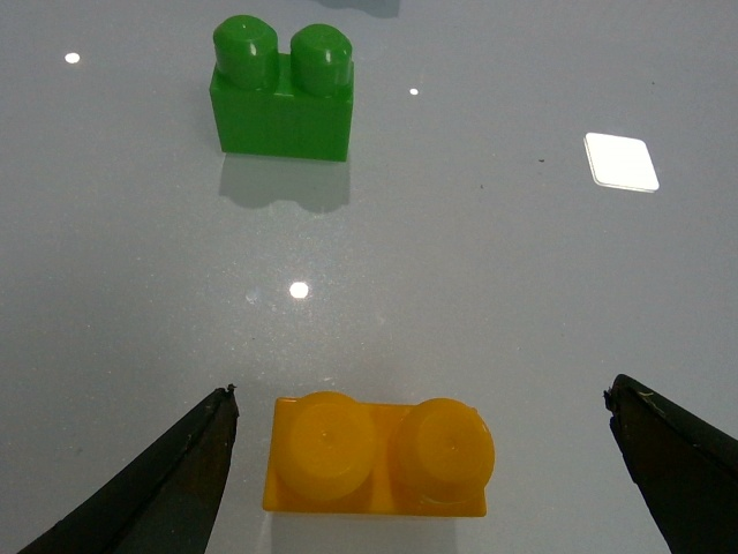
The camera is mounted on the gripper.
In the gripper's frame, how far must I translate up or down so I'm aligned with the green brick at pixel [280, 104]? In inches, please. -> Up 1.4 in.
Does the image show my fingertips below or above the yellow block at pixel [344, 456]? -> Above.
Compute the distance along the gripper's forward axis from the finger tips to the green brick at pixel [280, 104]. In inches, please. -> Approx. 5.6 in.
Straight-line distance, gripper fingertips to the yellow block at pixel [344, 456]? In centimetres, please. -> Approx. 2.9 cm.
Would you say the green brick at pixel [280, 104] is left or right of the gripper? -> Left.
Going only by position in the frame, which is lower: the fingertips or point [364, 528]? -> Point [364, 528].
